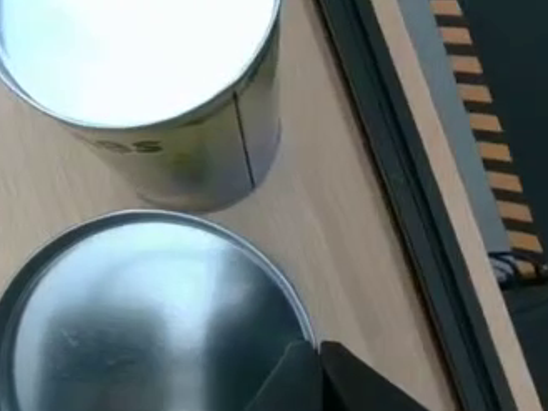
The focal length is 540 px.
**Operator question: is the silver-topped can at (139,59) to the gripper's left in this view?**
Yes

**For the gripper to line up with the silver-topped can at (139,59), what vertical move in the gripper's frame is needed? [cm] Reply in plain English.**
In the tool frame, the up-or-down offset from the tool line to the silver-topped can at (139,59) is 6.0 cm up.

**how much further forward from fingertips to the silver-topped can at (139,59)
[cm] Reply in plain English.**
Measured along the approach axis, the fingertips are short of the silver-topped can at (139,59) by 2.5 cm.

